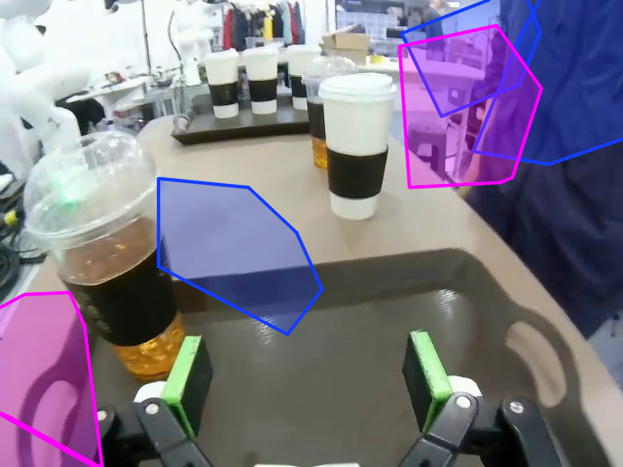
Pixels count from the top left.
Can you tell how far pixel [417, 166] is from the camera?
22.7 in
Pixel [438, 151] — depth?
92.9 in
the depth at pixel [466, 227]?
16.7 in
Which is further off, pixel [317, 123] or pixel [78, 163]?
pixel [317, 123]
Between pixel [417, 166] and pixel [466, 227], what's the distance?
7.5 in
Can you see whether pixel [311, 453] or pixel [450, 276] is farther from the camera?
pixel [450, 276]
